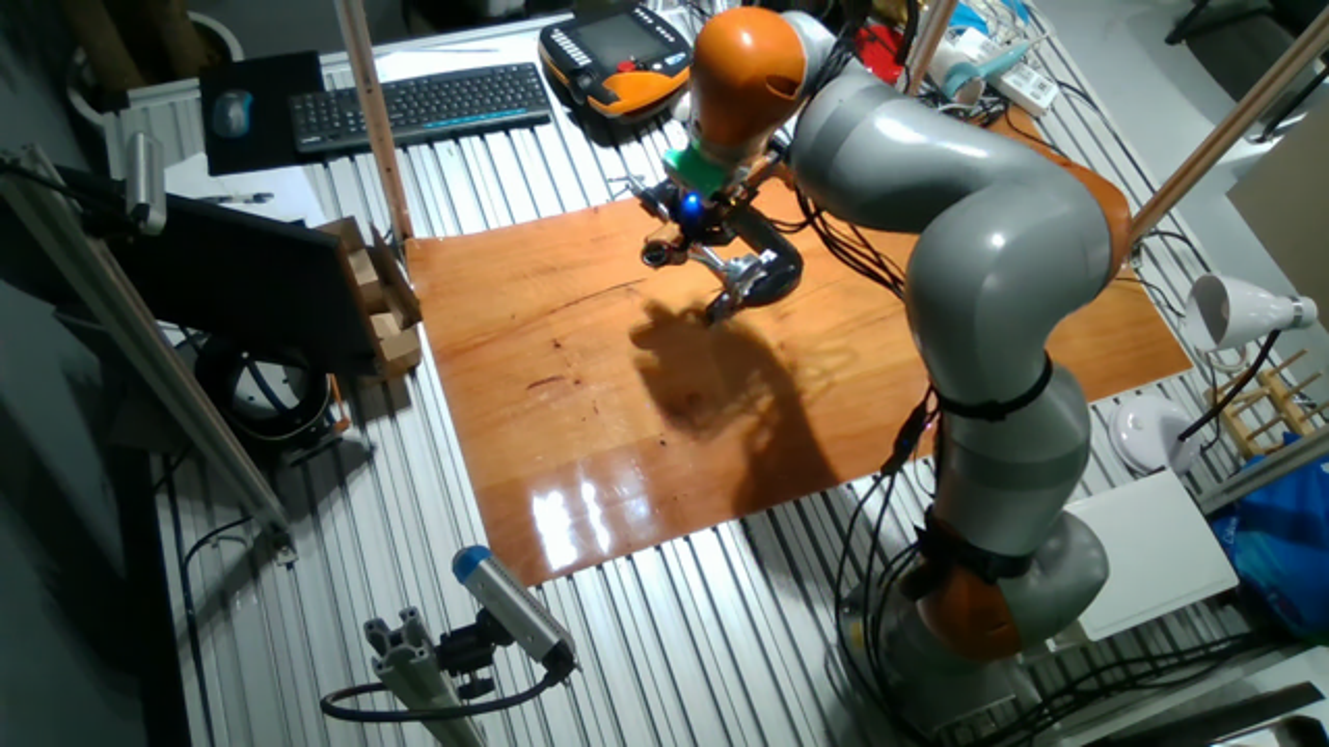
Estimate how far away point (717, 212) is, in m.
1.267
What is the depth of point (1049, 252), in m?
0.765
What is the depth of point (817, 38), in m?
1.048
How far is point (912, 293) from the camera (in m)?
0.807
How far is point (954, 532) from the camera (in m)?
0.939
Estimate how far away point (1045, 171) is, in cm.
82.0
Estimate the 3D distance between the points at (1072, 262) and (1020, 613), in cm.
36.8
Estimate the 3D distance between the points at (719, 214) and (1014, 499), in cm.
56.9
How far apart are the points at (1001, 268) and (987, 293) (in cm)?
2.3
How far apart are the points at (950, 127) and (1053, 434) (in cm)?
29.9
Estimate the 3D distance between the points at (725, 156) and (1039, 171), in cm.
40.6
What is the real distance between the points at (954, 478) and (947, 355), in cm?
17.9
